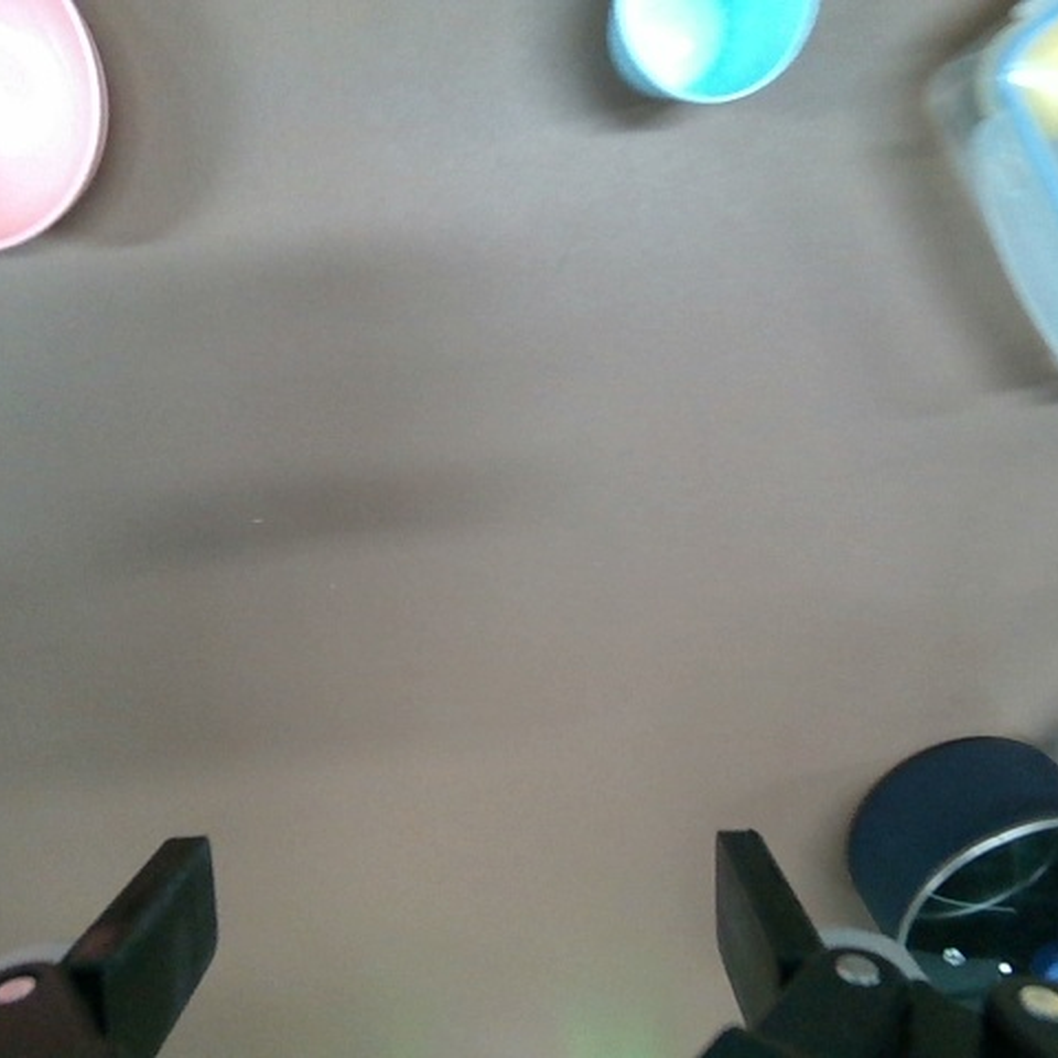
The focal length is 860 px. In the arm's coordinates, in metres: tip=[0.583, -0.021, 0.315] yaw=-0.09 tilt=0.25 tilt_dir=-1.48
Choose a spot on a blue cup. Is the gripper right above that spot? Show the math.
Blue cup: pixel (679, 49)
Where the gripper would land: (472, 437)
Gap right in the image ≈ 0.102 m
Gap up in the image ≈ 0.184 m
Image right, in the arm's axes = (cos(yaw), sin(yaw)) = (cos(-0.09), sin(-0.09)) = (0.996, -0.090)
Image up, in the arm's axes = (-sin(yaw), cos(yaw)) = (0.090, 0.996)
Move = gap right × image right + gap up × image up = 0.102 × (0.996, -0.090) + 0.184 × (0.090, 0.996) = (0.118, 0.174) m
Goal = tip + move = (0.583, -0.021) + (0.118, 0.174) = (0.701, 0.153) m
Length of the move = √(0.118² + 0.174²) = 0.210 m
Lined up (within 0.02 m)? 0.210 ≥ 0.02, so no
